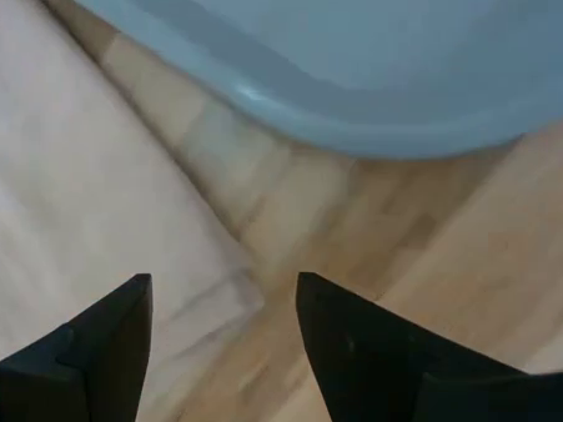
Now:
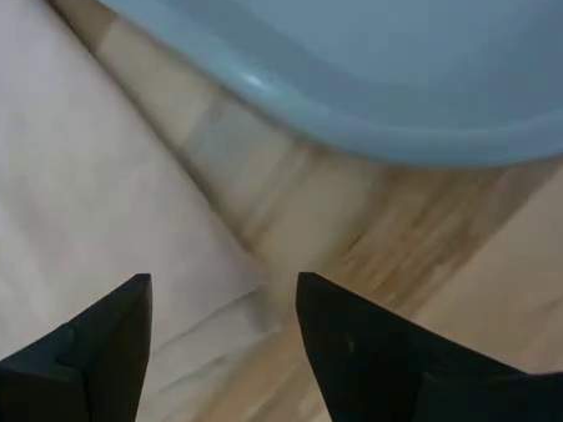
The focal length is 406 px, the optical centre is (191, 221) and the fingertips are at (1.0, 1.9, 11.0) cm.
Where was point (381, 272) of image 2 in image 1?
[354, 256]
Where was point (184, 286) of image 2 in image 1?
[179, 271]
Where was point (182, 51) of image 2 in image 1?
[176, 62]
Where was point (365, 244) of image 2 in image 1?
[340, 230]
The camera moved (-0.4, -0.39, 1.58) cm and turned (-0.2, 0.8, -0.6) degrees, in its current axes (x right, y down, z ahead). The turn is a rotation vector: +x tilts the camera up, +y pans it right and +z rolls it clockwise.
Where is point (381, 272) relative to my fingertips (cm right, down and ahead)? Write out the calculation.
In image 1: (354, 256)
Lens distortion: small
Without the rotation = (354, 256) rotated by (0.2, -0.8, 0.6) degrees = (347, 256)
Shift in x = 347 - 381 = -34 px
Pixels from centre = 347 - 191 = 156 px
Depth = (focal length * move right - pixels from centre * move ahead) / shift = (406 * (-0.4) - 156 * 1.58) / (-34) = (-162.4 - 246.48) / (-34) = -408.88 / (-34) = 12.0 cm
Right of the camera = (x - centre x) * depth / focal length = (381 - 191) * 12.0 / 406 = 5.6 cm
Down from the camera = (y - centre y) * depth / focal length = (272 - 221) * 12.0 / 406 = 1.5 cm
From the fingertips = (right, down, depth) - fingertips = (5.6, 1.5, 12.0) - (1.0, 1.9, 11.0) = (4.6, -0.4, 1.0) cm
Between the fingers? maybe
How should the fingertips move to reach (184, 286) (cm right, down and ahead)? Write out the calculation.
In image 1: (179, 271)
Lens distortion: small
Without the rotation = (179, 271) rotated by (0.2, -0.8, 0.6) degrees = (173, 269)
Shift in y = 269 - 286 = -17 px
Pixels from centre = 269 - 221 = 48 px
Depth = (focal length * move down - pixels from centre * move ahead) / shift = (406 * (-0.39) - 48 * 1.58) / (-17) = (-158.34 - 75.84) / (-17) = -234.18 / (-17) = 13.8 cm
Right of the camera = (x - centre x) * depth / focal length = (184 - 191) * 13.8 / 406 = -0.2 cm
Down from the camera = (y - centre y) * depth / focal length = (286 - 221) * 13.8 / 406 = 2.2 cm
From the fingertips = (right, down, depth) - fingertips = (-0.2, 2.2, 13.8) - (1.0, 1.9, 11.0) = (-1.2, 0.3, 2.8) cm
Between the fingers? no
